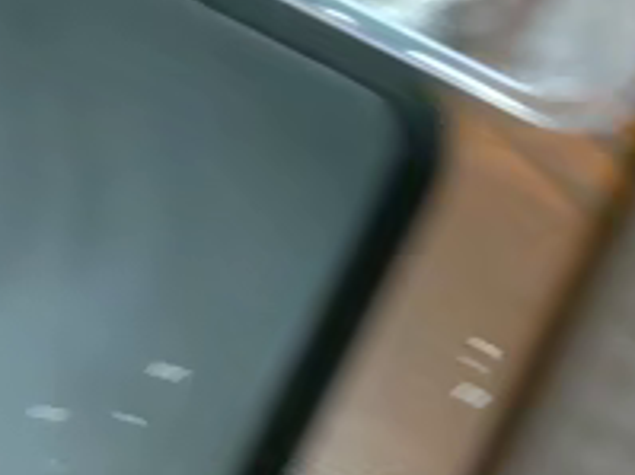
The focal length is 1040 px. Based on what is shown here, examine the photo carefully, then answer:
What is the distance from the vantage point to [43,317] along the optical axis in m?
0.305

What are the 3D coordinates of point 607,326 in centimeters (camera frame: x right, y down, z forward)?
(8.9, 2.7, 31.2)

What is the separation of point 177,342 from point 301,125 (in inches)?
2.86

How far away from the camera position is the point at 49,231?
0.301 meters

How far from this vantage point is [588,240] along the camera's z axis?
31.0 centimetres

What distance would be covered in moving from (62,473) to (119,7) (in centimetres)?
13.5

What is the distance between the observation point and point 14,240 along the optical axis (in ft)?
0.988

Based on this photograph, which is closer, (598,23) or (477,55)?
(598,23)

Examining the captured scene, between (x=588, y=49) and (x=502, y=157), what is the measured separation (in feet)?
0.269

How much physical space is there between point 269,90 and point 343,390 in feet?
0.301

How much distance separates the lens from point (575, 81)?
0.215 metres

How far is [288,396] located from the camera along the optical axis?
12.22 inches

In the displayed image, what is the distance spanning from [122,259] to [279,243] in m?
0.045

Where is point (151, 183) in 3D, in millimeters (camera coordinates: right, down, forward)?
(-46, -15, 300)

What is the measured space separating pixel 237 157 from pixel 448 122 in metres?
0.062

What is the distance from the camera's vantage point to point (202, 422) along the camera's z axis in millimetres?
311

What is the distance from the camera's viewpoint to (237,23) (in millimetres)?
294

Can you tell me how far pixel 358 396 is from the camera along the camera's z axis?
315 mm

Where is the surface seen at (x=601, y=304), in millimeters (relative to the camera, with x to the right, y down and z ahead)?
(87, 21, 311)
